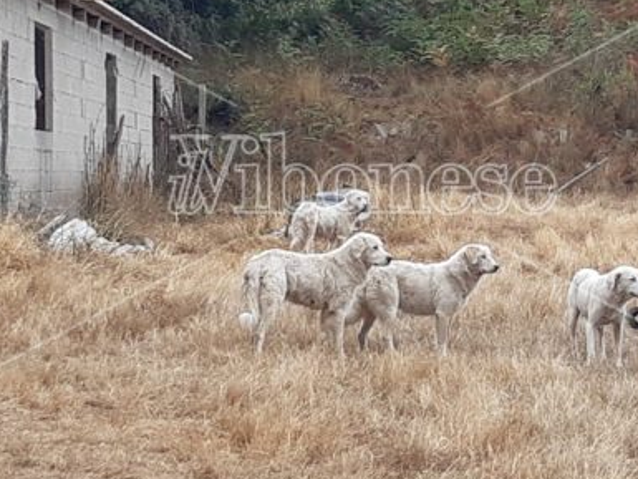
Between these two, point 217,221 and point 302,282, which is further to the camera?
point 217,221

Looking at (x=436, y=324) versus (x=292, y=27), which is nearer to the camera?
(x=436, y=324)

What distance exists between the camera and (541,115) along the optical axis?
2637 centimetres

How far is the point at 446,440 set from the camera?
6704mm

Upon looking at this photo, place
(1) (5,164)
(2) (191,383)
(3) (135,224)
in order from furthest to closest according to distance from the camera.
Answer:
(3) (135,224) > (1) (5,164) > (2) (191,383)

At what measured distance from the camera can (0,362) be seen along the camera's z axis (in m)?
8.70

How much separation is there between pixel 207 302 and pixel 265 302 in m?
1.88

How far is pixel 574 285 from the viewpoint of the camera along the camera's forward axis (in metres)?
9.91

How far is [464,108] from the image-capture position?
27033 mm

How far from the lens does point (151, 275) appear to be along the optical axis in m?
12.8

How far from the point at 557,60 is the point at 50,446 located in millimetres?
23781

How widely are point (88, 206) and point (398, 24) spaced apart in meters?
16.8

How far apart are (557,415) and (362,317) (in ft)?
9.94

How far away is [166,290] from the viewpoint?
11582 mm

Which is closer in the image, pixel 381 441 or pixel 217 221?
pixel 381 441

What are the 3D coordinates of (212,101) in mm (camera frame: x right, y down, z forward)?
(-2493, -3238, 27750)

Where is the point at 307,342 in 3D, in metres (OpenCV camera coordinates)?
(-0.10, 0.86, 9.99)

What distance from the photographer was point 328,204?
16.8 metres

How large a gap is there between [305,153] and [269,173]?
8.39ft

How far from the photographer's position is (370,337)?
10669 millimetres

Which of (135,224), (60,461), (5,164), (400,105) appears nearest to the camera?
(60,461)

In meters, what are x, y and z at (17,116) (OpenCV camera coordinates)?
(-3.71, -1.51, 14.63)

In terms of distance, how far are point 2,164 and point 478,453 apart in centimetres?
915
